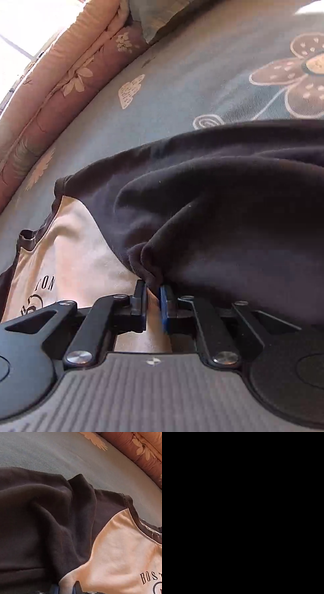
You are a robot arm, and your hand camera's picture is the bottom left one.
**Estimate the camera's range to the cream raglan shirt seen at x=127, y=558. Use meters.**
0.250 meters

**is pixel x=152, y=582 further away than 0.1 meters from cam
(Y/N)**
Y

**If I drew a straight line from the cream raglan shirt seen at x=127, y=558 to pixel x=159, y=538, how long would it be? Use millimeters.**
158 millimeters

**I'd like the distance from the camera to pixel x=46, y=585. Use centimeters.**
14.4 centimeters

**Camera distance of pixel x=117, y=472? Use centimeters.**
47.8 centimeters

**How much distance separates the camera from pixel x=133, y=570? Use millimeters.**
241 millimeters

